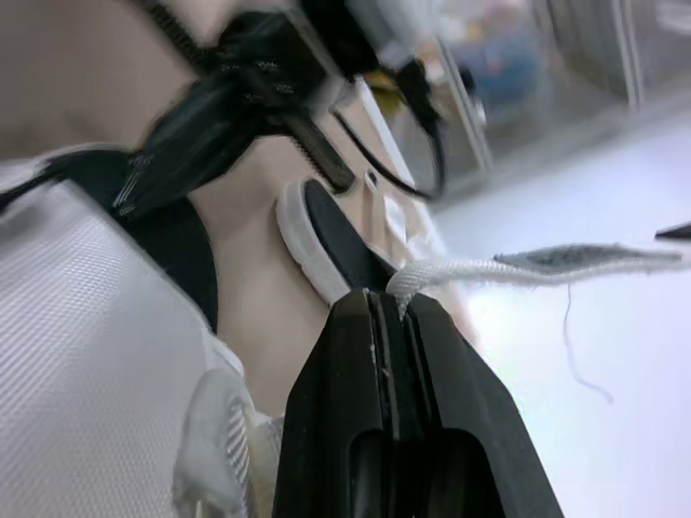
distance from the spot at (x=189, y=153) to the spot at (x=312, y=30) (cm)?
~6.8 centimeters
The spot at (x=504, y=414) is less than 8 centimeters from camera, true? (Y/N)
Y
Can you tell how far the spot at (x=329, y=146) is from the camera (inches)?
It's roughly 7.0 inches from the lens.
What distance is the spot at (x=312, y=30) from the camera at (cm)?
16.4 centimeters.
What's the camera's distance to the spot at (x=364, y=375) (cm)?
Close to 6.3 centimeters.
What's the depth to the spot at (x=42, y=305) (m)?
I'd say 0.097 meters.
